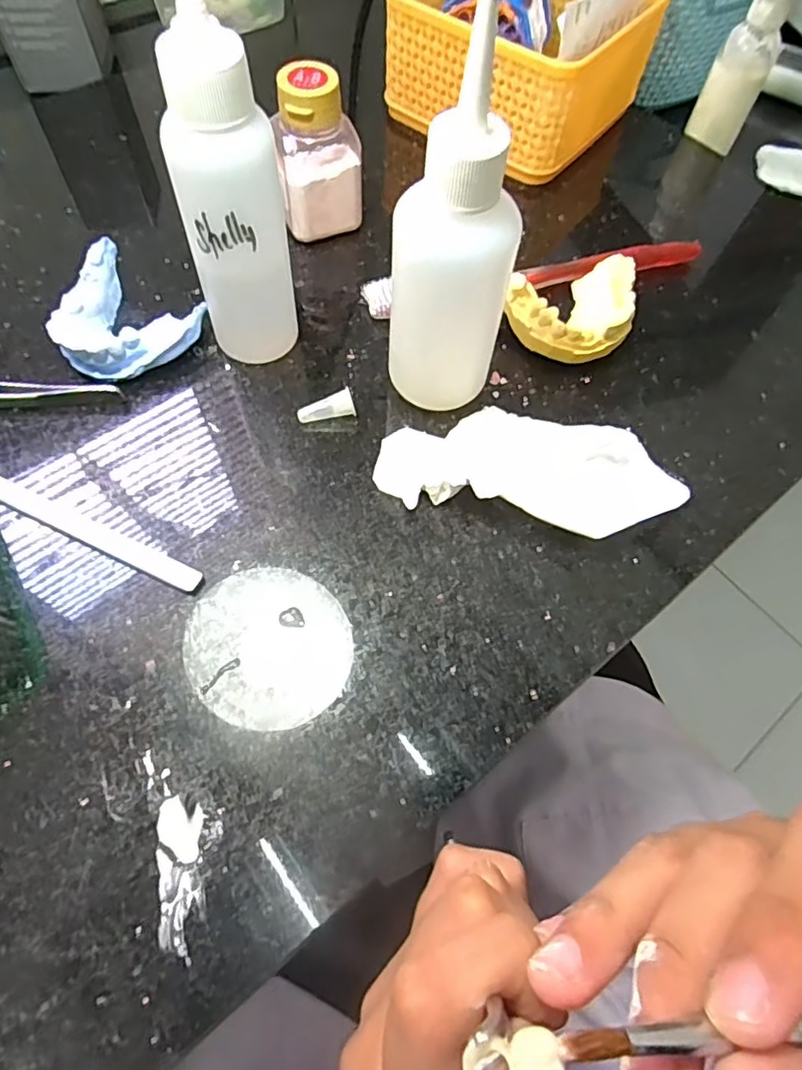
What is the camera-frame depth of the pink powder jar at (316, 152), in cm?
30.0
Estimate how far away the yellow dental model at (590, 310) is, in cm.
29.1
